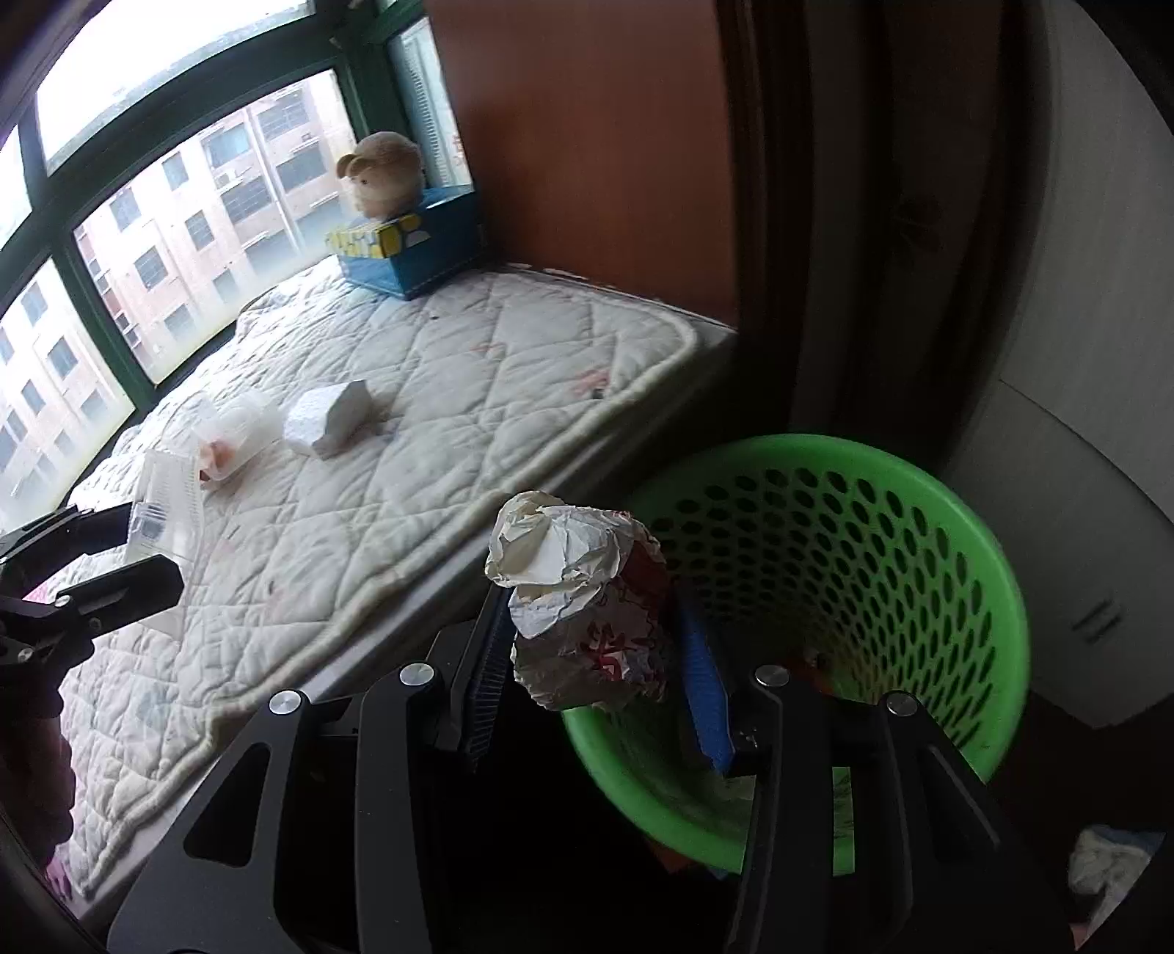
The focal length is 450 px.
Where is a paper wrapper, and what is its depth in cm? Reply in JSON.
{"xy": [588, 577], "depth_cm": 9.7}
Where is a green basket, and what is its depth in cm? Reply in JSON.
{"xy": [829, 544], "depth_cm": 32.2}
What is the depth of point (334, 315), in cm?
47.3
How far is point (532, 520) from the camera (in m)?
0.11
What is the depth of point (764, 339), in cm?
29.9
